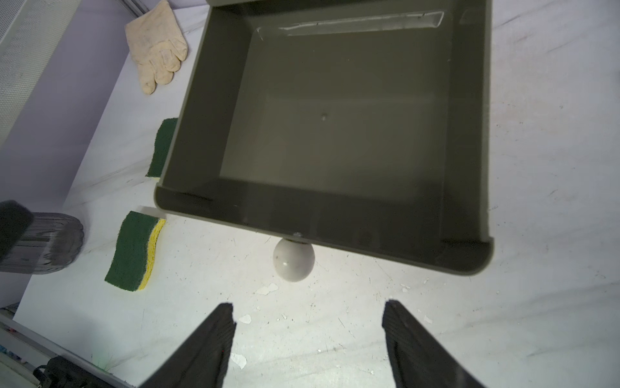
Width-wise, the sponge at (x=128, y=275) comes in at 6.7 cm.
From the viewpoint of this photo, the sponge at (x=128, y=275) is 34.6 cm away.
